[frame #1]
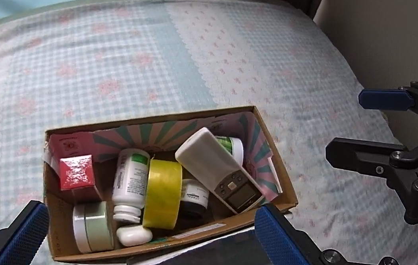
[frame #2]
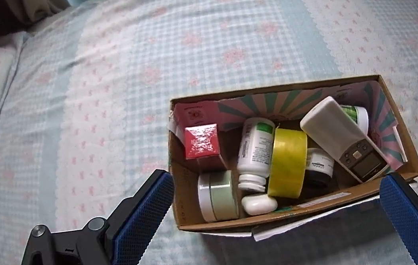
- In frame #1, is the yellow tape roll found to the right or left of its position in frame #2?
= left
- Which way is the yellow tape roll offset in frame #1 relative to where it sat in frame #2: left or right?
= left
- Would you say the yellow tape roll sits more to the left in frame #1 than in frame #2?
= yes
